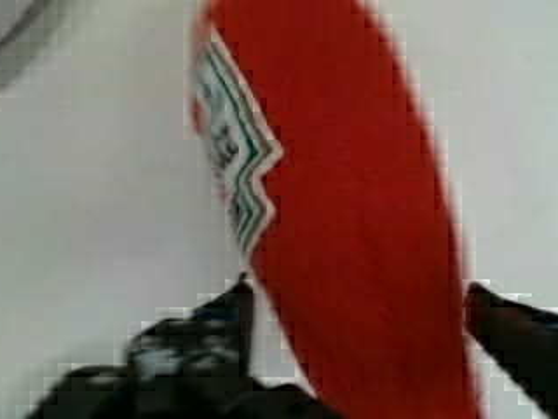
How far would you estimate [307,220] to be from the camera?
0.155 meters

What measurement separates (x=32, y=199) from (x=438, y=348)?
0.525 feet

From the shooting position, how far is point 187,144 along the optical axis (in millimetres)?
218

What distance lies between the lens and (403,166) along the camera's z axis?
0.517ft

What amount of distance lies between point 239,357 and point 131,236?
0.115 m

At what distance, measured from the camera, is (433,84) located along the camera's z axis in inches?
8.97

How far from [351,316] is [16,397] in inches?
5.65

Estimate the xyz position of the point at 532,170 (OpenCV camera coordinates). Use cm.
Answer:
(10.3, -1.6, 22.5)

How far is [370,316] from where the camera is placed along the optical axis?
15.6cm

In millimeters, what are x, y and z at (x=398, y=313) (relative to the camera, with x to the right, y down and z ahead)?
(34, 30, 156)

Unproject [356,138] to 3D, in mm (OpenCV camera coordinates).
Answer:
(22, -20, 155)

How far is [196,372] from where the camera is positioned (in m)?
0.100

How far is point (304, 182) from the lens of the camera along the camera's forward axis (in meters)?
0.154

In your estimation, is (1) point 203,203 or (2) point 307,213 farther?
(1) point 203,203

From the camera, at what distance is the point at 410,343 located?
0.514ft

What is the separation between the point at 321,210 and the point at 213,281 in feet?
0.259

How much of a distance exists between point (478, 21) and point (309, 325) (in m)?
0.153

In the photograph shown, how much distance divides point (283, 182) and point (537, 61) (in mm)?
140

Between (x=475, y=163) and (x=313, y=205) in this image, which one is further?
(x=475, y=163)

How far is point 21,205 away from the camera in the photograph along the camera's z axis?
0.692 feet
